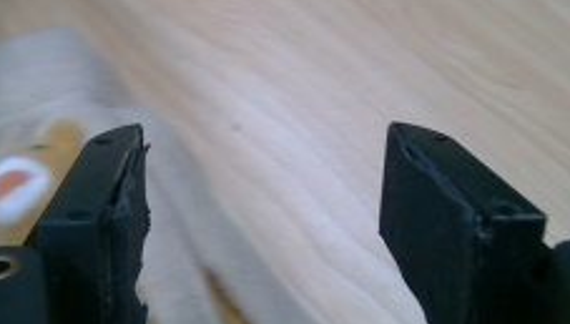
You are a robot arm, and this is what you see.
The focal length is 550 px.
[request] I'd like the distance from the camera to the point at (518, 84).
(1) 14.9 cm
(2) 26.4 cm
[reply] 2
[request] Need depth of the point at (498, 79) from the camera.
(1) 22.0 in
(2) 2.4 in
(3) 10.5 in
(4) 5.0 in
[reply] 3
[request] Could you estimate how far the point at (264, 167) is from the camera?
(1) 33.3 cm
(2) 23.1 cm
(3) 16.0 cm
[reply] 2
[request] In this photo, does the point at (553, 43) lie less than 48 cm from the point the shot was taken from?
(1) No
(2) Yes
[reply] 2
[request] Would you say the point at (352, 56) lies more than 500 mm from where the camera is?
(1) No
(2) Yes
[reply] 1
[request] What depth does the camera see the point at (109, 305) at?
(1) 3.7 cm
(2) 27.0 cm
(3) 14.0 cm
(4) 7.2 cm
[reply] 4
